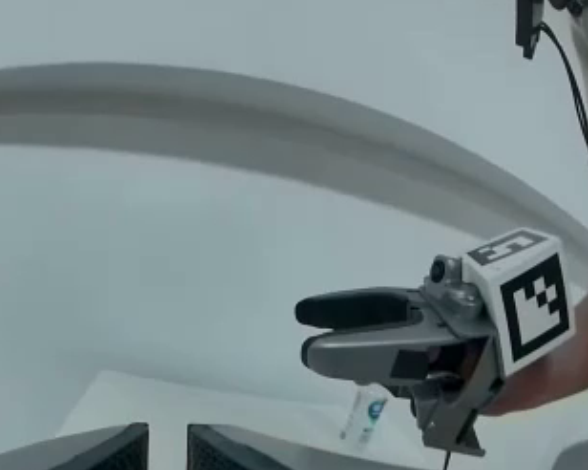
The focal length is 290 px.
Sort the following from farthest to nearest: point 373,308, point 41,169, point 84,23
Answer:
point 41,169 → point 84,23 → point 373,308

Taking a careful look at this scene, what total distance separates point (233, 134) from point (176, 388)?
68.8 cm

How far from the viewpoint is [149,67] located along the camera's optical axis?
537mm

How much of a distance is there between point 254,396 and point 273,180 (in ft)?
1.939

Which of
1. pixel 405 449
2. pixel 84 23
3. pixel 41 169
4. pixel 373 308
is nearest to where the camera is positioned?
pixel 373 308

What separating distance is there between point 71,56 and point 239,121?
0.435 metres

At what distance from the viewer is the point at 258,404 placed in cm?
70.6

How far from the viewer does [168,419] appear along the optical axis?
0.508m

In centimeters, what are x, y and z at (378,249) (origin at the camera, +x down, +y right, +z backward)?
(3.6, 23.4, -84.4)

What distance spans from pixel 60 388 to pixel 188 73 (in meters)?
0.926

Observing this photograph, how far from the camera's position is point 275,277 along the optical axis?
757mm

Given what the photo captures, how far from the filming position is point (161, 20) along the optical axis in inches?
21.54

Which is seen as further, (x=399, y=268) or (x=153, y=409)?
(x=399, y=268)

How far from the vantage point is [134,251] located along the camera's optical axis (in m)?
0.649

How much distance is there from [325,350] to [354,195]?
0.686 m

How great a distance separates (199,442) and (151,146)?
0.735m

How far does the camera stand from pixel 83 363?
59.3 centimetres

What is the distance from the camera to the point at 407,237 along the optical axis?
872 mm

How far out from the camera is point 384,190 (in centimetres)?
85.0

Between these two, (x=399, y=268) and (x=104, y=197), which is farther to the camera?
(x=399, y=268)

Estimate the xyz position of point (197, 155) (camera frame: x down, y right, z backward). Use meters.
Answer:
(-0.207, -0.230, -0.702)

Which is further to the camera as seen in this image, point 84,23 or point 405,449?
point 405,449

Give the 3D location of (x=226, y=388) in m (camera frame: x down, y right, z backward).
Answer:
(0.425, -0.163, -0.716)
